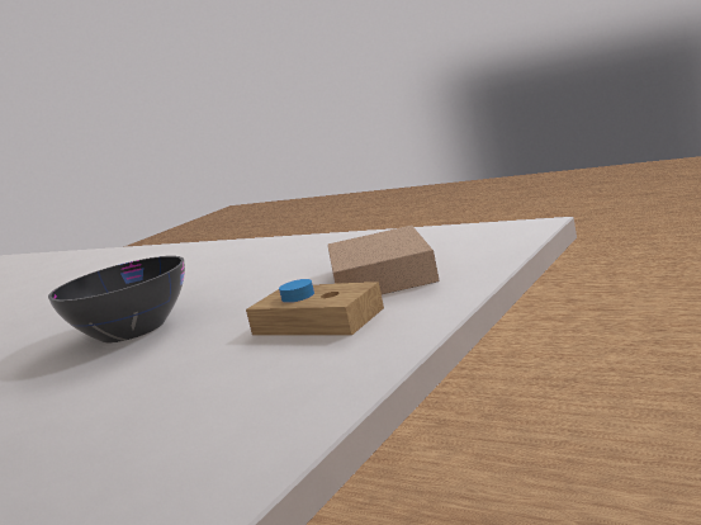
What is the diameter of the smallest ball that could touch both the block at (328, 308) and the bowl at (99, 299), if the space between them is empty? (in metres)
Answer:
around 0.115m
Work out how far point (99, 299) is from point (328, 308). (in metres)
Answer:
around 0.248m
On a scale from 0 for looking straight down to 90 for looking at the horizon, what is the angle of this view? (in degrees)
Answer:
around 76°
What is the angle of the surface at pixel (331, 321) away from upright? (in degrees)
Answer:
around 0°
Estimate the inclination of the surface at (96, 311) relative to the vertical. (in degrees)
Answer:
around 21°
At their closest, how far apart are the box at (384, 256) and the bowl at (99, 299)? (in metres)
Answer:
around 0.163m
